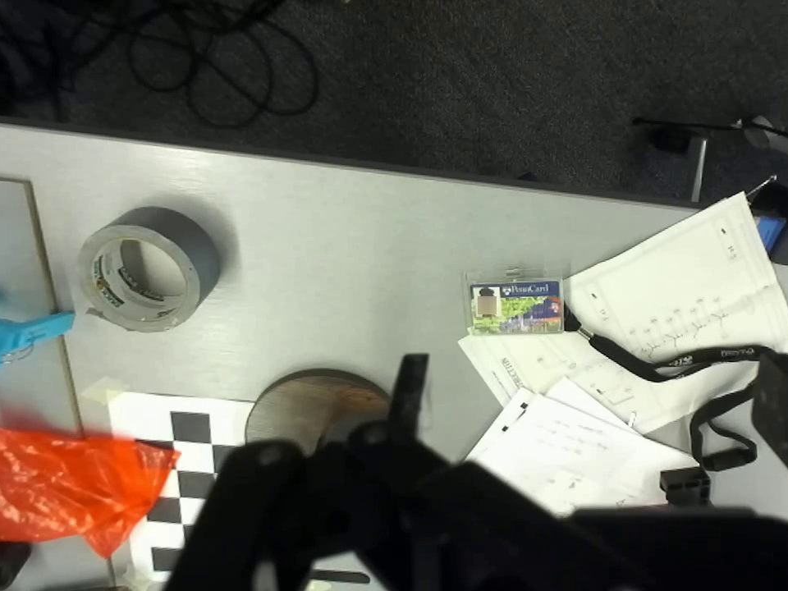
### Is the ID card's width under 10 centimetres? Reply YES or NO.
YES.

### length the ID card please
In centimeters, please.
About 8.6 centimetres, I think.

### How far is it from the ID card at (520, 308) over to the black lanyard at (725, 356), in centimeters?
Just about 21.3 centimetres.

